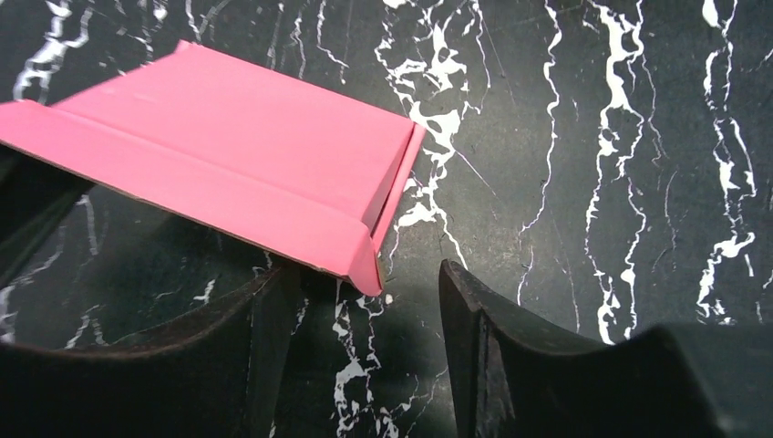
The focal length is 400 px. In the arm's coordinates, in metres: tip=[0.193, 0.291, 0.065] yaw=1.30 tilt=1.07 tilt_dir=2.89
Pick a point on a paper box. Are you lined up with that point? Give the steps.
Paper box: at (259, 154)
Where the gripper would land, going straight down: (366, 269)
Offset right in the picture ≈ -0.037 m
Offset up in the picture ≈ 0.040 m
Picture right, in the arm's axes = (cos(yaw), sin(yaw)) = (cos(1.30), sin(1.30)) = (0.267, 0.964)
Picture up, in the arm's axes = (-sin(yaw), cos(yaw)) = (-0.964, 0.267)
Move = offset right · picture right + offset up · picture up = -0.037 · (0.267, 0.964) + 0.040 · (-0.964, 0.267) = (-0.048, -0.025) m
Goal = tip + move = (0.193, 0.291) + (-0.048, -0.025) = (0.145, 0.266) m
Distance to move = √((-0.048)² + (-0.025)²) = 0.054 m
Lined up (within 0.02 m)? 0.054 ≥ 0.02, so no
